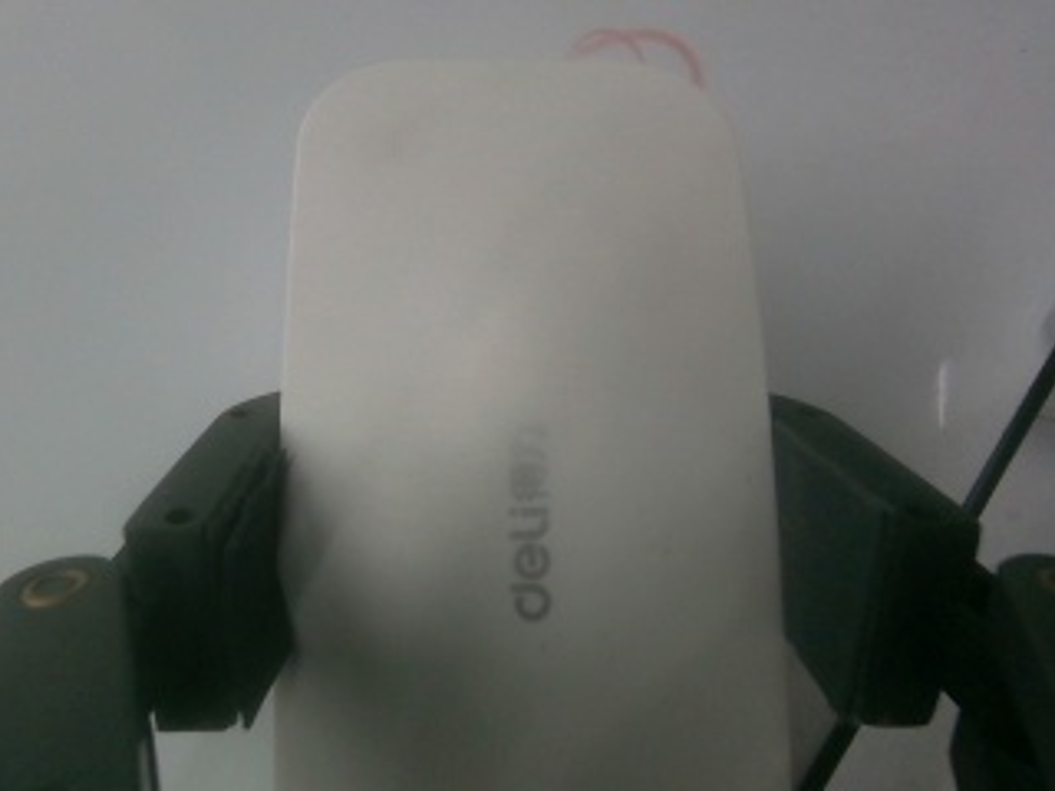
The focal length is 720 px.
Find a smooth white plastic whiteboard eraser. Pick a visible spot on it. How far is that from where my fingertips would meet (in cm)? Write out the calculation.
Where the fingertips would meet: at (509, 443), depth ≈ 11.4 cm
Smooth white plastic whiteboard eraser: at (529, 561), depth ≈ 8.4 cm
Forward = object depth − fingertip depth = 8.4 − 11.4 = -3.0 cm
Right of the fingertips ≈ 0.0 cm
Down from the fingertips ≈ 1.2 cm
Straight-line distance = √(forward² + right² + down²) = √((-3.0)² + 0.0² + 1.2²) = 3.2 cm
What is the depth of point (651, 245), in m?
0.092
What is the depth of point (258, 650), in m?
0.078
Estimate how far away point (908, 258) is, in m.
0.124
